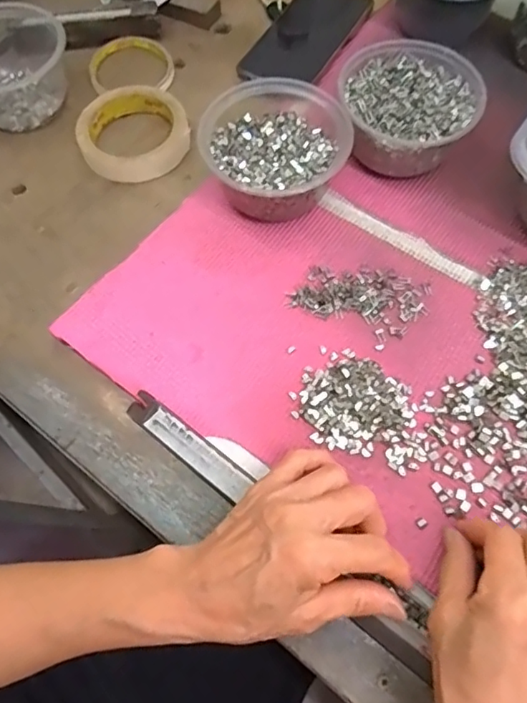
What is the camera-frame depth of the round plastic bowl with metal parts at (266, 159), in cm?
44.3
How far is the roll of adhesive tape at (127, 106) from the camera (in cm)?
49.6
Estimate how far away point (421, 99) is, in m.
0.431
